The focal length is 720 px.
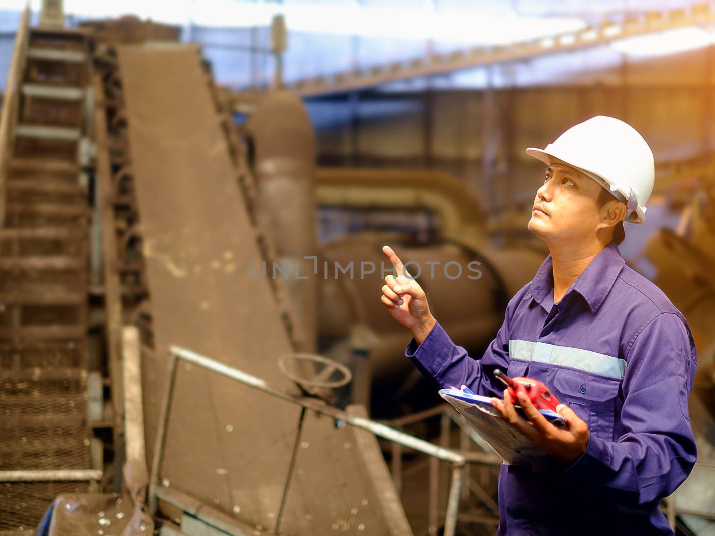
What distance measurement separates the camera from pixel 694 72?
1539 cm

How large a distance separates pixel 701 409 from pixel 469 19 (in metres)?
12.2

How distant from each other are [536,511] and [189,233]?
11.7 ft

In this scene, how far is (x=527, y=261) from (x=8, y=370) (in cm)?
805

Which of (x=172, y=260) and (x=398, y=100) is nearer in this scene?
(x=172, y=260)

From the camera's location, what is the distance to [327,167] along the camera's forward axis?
16.7 meters

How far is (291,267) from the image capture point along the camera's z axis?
6.19 meters

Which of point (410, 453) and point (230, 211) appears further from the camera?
point (410, 453)

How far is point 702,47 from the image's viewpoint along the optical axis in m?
15.0

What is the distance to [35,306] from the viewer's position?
15.2ft

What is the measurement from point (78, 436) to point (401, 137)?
14.0 metres

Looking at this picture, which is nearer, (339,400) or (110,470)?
(110,470)

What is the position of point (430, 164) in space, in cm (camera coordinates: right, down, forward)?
(171, -242, 1684)

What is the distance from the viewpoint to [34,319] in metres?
4.64

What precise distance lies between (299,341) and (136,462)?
138cm

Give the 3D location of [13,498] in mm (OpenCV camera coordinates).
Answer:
(-1512, 1014, 3198)

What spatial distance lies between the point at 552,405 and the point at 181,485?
2.59m

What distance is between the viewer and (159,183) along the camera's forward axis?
16.0 feet

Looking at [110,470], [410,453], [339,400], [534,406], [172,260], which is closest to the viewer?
[534,406]

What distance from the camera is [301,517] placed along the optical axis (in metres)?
3.50

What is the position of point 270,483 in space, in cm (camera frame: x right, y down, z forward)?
(-44, 108, 363)

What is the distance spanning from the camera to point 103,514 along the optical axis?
9.31 ft

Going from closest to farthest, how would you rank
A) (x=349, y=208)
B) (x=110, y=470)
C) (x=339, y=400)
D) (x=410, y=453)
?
(x=110, y=470) → (x=339, y=400) → (x=410, y=453) → (x=349, y=208)
